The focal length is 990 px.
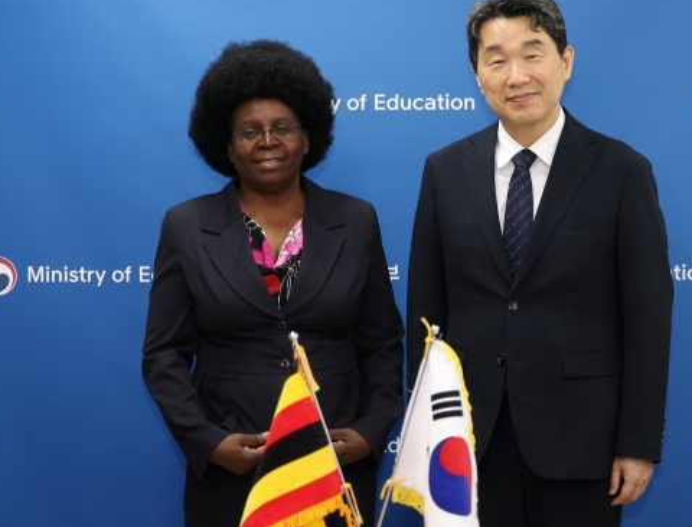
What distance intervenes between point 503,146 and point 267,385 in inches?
29.0

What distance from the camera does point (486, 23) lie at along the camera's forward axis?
6.93 feet

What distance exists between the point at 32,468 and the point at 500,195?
1.90 metres

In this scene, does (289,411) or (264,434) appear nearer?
(289,411)

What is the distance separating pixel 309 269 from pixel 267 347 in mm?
192

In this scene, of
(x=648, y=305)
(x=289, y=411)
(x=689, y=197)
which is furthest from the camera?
(x=689, y=197)

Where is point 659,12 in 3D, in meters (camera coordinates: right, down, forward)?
(0.96, -0.77, 2.99)

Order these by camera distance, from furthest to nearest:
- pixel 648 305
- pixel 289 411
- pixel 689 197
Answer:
1. pixel 689 197
2. pixel 648 305
3. pixel 289 411

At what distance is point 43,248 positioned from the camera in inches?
124

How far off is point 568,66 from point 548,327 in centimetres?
58

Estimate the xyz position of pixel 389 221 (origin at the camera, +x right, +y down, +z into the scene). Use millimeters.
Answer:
(140, -136, 3143)

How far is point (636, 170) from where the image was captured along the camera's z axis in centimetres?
206

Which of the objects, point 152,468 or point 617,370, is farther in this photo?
point 152,468

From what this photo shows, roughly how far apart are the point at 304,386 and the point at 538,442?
2.43 ft

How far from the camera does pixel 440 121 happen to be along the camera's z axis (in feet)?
10.1

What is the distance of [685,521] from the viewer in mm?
3133

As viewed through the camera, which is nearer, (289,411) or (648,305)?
(289,411)

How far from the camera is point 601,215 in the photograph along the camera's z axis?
6.71ft

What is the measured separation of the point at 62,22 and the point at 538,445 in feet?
6.58

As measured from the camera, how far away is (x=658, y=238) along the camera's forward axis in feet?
6.65

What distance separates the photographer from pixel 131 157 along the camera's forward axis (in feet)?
10.3

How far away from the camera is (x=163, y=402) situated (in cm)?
215

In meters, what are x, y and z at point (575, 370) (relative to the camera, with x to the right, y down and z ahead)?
(0.48, 0.22, 2.05)
